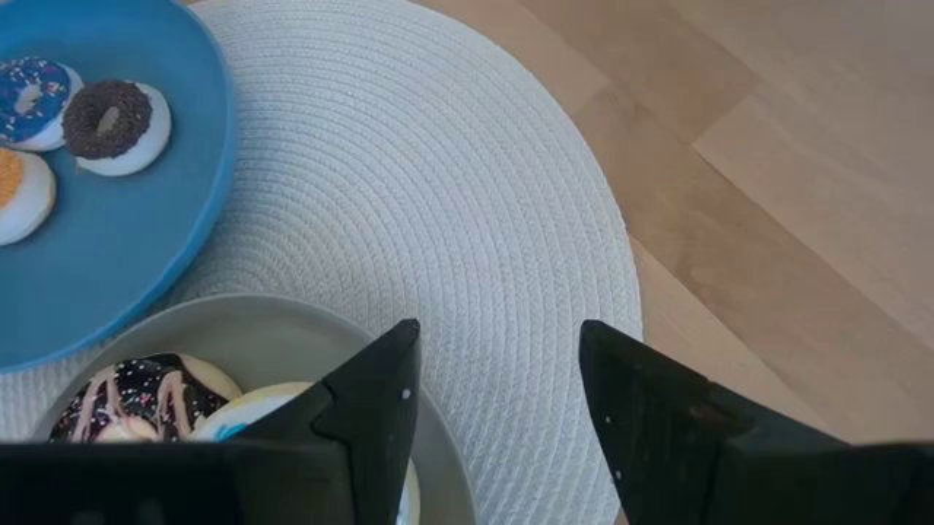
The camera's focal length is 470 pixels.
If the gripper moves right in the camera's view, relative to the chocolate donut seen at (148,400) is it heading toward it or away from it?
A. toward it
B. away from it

B.

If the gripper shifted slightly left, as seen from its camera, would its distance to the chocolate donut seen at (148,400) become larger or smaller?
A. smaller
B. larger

A.

